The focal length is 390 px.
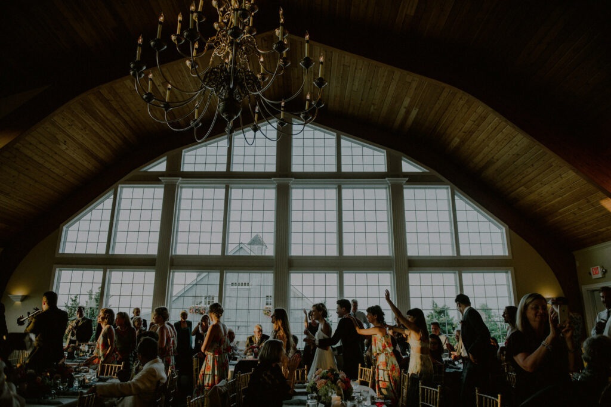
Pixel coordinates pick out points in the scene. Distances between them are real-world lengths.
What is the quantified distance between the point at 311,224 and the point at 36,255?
6934mm

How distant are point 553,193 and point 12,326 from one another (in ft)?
41.5

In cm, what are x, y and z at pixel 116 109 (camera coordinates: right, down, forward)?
(-431, -214, 884)

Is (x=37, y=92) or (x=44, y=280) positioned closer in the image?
(x=37, y=92)

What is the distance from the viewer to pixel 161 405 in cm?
312

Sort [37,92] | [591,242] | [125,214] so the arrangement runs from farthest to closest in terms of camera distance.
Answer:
[125,214] > [591,242] > [37,92]

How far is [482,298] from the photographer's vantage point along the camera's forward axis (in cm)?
940

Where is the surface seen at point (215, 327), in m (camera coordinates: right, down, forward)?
(-1.18, 1.61, 5.04)

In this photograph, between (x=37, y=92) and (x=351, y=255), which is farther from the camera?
(x=351, y=255)

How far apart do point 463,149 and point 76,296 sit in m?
10.2

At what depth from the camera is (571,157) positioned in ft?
20.6

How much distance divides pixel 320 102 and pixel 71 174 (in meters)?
6.40

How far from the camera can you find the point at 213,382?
515 cm

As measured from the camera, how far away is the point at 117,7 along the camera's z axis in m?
6.59

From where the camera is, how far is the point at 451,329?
914 centimetres

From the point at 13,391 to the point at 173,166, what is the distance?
8.29 metres

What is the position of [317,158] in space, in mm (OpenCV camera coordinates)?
(314, -1222, 10438)

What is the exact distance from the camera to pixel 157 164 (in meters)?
10.4

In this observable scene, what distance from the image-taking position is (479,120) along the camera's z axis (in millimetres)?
8141

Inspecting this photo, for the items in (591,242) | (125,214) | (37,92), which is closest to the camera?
(37,92)

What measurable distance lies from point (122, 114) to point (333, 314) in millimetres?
6935

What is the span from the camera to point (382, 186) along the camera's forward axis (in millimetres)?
10234

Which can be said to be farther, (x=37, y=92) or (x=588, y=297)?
(x=588, y=297)
